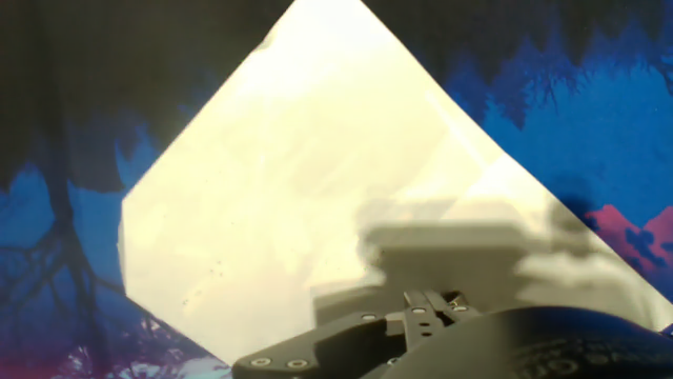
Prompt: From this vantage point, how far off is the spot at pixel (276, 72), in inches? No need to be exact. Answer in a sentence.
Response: The spot at pixel (276, 72) lies at roughly 10 in from the camera.

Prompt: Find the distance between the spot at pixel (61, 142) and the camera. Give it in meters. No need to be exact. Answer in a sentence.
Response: The z-distance from the camera to the spot at pixel (61, 142) is 0.30 m.

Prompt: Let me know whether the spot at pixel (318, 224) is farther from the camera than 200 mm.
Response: yes

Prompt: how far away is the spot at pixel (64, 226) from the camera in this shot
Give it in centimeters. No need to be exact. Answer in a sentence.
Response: Relative to the camera, the spot at pixel (64, 226) sits at a depth of 30 cm.

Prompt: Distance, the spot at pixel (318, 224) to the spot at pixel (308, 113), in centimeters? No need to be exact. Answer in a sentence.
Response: The spot at pixel (318, 224) and the spot at pixel (308, 113) sit about 7 cm from each other.

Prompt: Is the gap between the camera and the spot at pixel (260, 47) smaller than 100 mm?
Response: no

